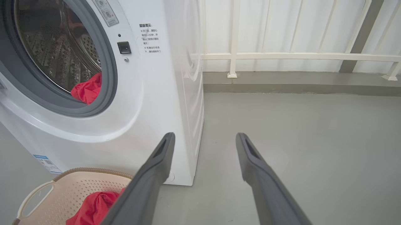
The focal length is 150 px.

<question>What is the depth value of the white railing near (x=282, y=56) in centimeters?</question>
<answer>approx. 105.7 cm</answer>
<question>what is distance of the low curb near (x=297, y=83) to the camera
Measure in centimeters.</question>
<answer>approx. 103.0 cm</answer>
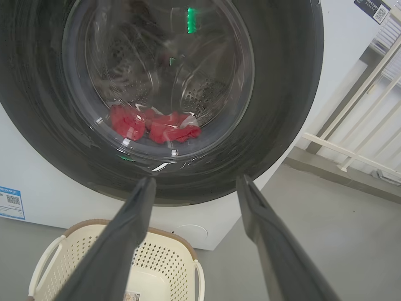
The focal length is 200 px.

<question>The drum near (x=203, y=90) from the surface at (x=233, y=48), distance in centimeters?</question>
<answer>approx. 10.1 cm</answer>
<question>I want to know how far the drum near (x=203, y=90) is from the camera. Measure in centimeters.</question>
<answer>approx. 41.4 cm</answer>
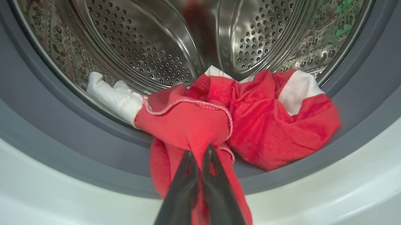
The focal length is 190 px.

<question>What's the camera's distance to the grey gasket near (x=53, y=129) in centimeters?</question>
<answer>approx. 14.2 cm</answer>
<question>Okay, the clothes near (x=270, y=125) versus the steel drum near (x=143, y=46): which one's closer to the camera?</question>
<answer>the clothes</answer>
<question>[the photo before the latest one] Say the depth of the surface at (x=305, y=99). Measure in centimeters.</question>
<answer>approx. 31.7 cm</answer>
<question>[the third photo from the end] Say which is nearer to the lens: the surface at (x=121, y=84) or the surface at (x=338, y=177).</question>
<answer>the surface at (x=121, y=84)</answer>
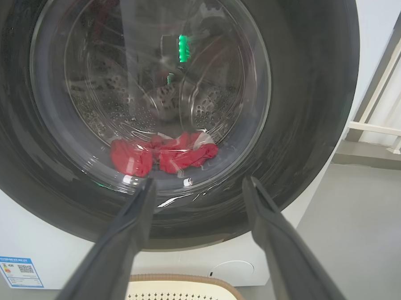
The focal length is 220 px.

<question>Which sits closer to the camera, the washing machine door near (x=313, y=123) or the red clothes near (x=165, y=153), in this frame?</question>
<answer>the washing machine door</answer>
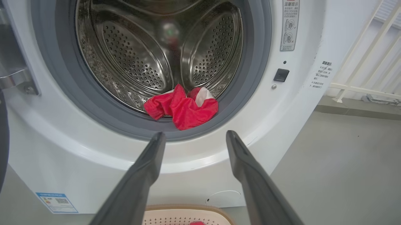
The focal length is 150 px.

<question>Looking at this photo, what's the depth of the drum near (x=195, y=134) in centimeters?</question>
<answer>approx. 30.8 cm</answer>
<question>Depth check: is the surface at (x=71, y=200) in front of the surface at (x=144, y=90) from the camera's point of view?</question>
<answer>yes</answer>
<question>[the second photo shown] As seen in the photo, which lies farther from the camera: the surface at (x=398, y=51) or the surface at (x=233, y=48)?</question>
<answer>the surface at (x=398, y=51)</answer>
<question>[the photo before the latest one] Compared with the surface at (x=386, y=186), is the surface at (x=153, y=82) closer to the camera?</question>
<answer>yes</answer>
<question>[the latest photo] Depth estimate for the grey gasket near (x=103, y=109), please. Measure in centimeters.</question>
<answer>approx. 25.7 cm</answer>
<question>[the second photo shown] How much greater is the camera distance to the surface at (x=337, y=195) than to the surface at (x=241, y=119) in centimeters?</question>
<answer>approx. 102.3 cm</answer>
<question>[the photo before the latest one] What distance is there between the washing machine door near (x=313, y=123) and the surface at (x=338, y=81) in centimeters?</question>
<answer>approx. 5.6 cm</answer>
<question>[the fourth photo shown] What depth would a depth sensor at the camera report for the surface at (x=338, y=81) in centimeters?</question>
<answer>approx. 24.5 cm</answer>
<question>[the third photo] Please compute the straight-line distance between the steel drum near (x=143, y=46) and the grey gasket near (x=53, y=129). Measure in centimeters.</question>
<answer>approx. 34.6 cm</answer>
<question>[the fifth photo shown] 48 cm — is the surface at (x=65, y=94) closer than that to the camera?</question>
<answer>yes</answer>
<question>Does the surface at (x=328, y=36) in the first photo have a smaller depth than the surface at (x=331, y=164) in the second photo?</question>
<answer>yes</answer>
